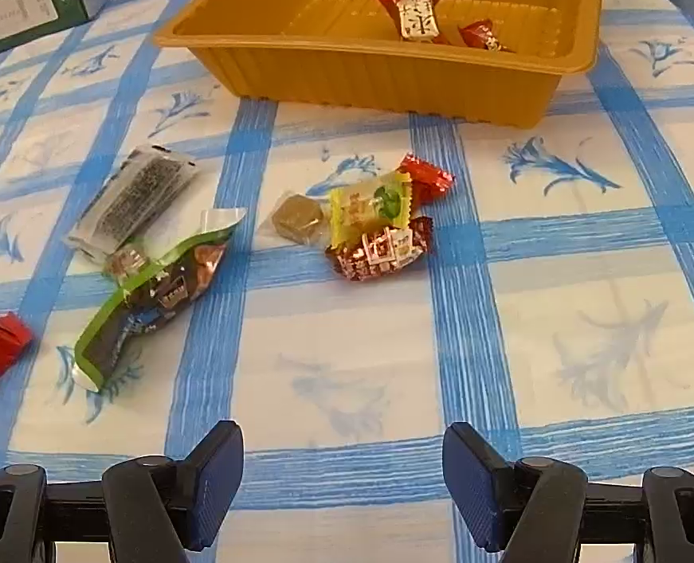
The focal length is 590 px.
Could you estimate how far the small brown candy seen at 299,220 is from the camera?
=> 0.300 meters
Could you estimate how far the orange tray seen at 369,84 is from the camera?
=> 0.343 meters
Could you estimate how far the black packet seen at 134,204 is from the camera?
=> 0.321 meters
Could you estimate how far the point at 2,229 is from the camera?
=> 0.365 meters
